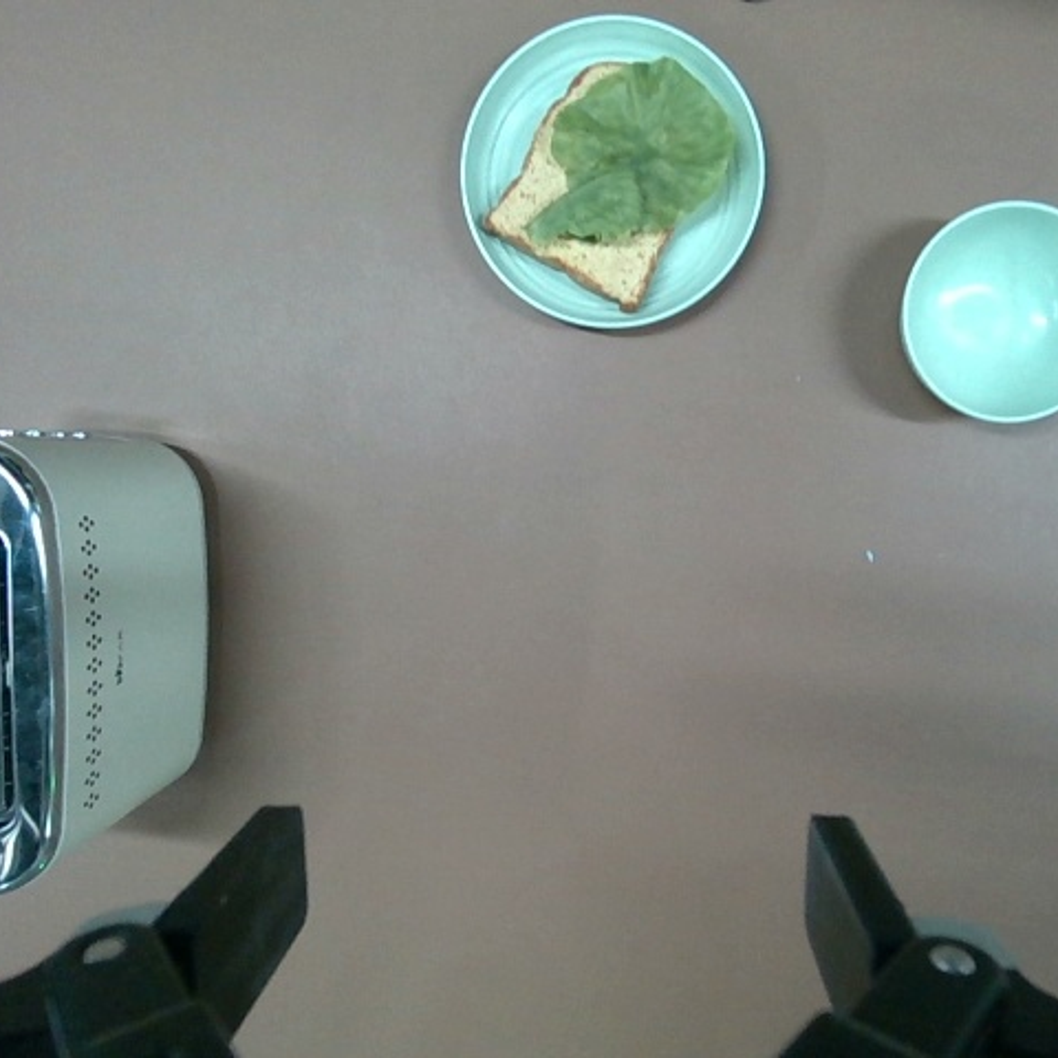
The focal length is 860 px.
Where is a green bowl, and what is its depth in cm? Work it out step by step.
Position in the image: (1010, 311)
Opposite edges: (1011, 201), (1011, 422)
Span in the image = 422 - 201 = 221 px
Physical span ≈ 13.8 cm
Distance from the camera = focal length × physical span / span in the image = 860 × 13.8 / 221 = 53.7 cm
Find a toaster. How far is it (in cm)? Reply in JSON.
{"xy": [42, 660], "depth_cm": 44.5}
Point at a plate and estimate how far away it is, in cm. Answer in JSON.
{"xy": [499, 133], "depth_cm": 56.9}
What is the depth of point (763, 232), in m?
0.581
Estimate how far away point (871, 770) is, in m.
0.613
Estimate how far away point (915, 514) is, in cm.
59.5
